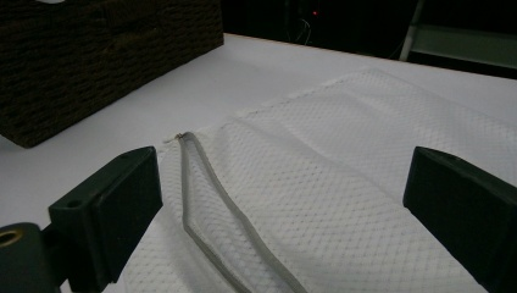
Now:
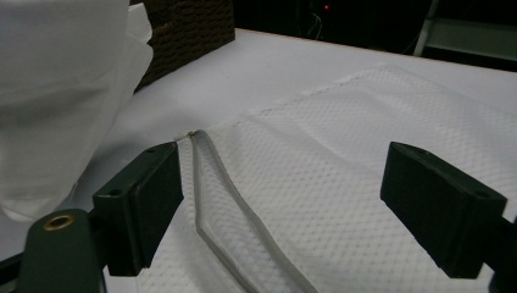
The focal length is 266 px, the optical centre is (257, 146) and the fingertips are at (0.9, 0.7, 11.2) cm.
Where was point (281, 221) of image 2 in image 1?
[267, 218]
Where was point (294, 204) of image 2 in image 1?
[280, 202]
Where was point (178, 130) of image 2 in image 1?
[167, 132]
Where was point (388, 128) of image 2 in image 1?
[370, 129]
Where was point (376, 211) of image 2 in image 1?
[358, 208]
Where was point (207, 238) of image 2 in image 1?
[194, 235]
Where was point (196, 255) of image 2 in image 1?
[184, 253]
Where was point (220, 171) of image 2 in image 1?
[207, 171]
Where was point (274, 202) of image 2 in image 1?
[261, 200]
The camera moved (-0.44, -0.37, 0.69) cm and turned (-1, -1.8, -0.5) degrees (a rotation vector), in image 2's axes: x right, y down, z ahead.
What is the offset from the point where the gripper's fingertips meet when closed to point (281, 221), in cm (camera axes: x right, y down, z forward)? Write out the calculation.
In image 1: (267, 218)
Lens distortion: small
Corrected for the turn = (267, 218) rotated by (1, 1.8, 0.5) degrees = (275, 213)
Disparity in y = 213 - 221 = -8 px, too small to triangulate
Depth: about 20.1 cm
Right of the camera = (x - centre x) * depth / focal length = (281 - 257) * 20.1 / 266 = 1.8 cm
Down from the camera = (y - centre y) * depth / focal length = (221 - 146) * 20.1 / 266 = 5.7 cm
From the fingertips = (right, down, depth) - fingertips = (1.8, 5.7, 20.1) - (0.9, 0.7, 11.2) = (0.9, 5.0, 8.9) cm
Between the fingers? no
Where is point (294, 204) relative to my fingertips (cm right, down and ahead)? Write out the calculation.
In image 1: (280, 202)
Lens distortion: small
Corrected for the turn = (280, 202) rotated by (1, 1.8, 0.5) degrees = (288, 198)
Disparity in x = 288 - 294 = -6 px, too small to triangulate
Depth: about 21.2 cm
Right of the camera = (x - centre x) * depth / focal length = (294 - 257) * 21.2 / 266 = 2.9 cm
Down from the camera = (y - centre y) * depth / focal length = (204 - 146) * 21.2 / 266 = 4.6 cm
From the fingertips = (right, down, depth) - fingertips = (2.9, 4.6, 21.2) - (0.9, 0.7, 11.2) = (2.0, 3.9, 10.0) cm
Between the fingers? no
